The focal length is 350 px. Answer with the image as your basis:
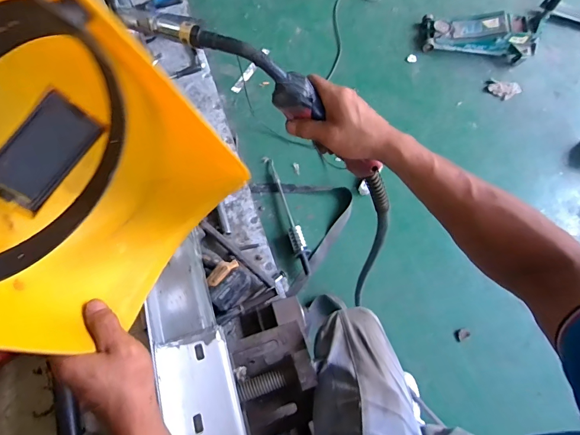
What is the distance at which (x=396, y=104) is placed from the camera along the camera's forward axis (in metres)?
1.88

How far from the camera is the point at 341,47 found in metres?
2.17

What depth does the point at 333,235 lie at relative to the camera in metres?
1.57

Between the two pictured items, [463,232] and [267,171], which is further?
[267,171]

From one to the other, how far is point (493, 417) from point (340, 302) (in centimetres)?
71.3

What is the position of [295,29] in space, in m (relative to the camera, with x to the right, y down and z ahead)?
(0.036, -1.202, 2.235)

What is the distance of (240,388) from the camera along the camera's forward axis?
0.62 metres

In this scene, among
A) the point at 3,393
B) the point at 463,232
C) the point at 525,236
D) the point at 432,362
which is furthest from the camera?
the point at 432,362

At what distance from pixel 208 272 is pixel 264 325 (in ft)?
0.66

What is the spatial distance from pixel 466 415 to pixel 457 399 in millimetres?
62

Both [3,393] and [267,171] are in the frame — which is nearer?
[3,393]

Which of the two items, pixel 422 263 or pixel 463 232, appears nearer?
pixel 463 232

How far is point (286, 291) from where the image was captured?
1474 millimetres

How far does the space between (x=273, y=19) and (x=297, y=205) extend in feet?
4.44

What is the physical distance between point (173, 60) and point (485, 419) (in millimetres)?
1794

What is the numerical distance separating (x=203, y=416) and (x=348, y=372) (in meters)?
0.27

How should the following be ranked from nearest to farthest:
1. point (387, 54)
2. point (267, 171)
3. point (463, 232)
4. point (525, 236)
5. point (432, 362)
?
point (525, 236) < point (463, 232) < point (432, 362) < point (267, 171) < point (387, 54)

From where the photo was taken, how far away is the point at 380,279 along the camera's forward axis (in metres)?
1.53

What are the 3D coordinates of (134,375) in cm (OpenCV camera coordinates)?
(-14.2, 14.4, 31.8)

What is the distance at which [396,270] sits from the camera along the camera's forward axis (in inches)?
60.94

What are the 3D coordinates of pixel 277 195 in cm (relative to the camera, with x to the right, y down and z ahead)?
(-5.7, -10.2, 165.1)

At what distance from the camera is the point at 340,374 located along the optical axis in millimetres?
598

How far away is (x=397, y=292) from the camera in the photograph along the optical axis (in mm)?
1533
